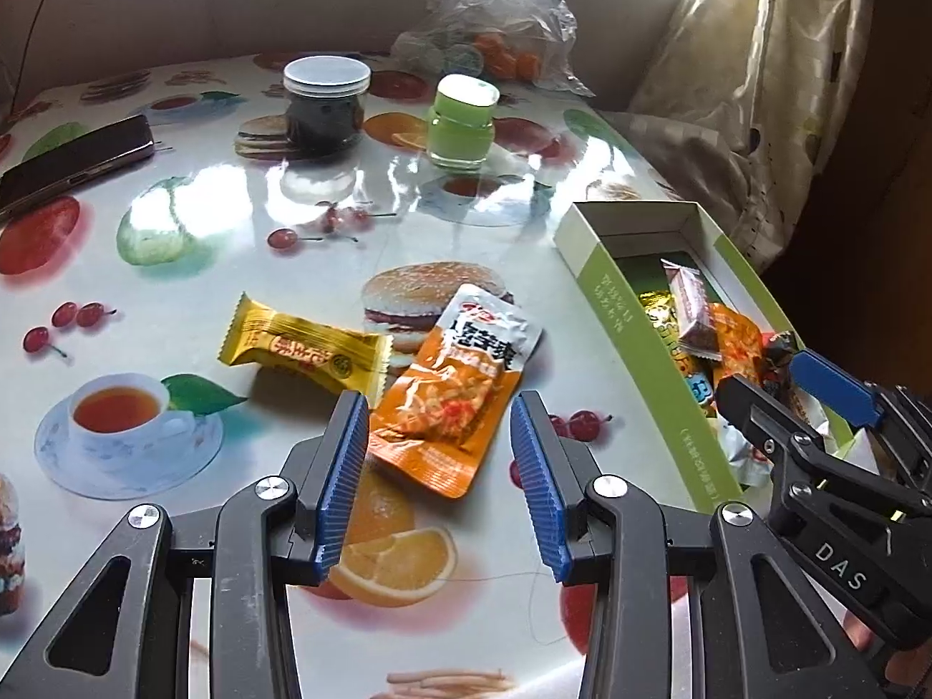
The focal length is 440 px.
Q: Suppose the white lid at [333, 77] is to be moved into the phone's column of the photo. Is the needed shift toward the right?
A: No.
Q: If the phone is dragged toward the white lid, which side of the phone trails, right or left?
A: Left.
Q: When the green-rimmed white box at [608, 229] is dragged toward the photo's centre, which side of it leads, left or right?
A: Left.
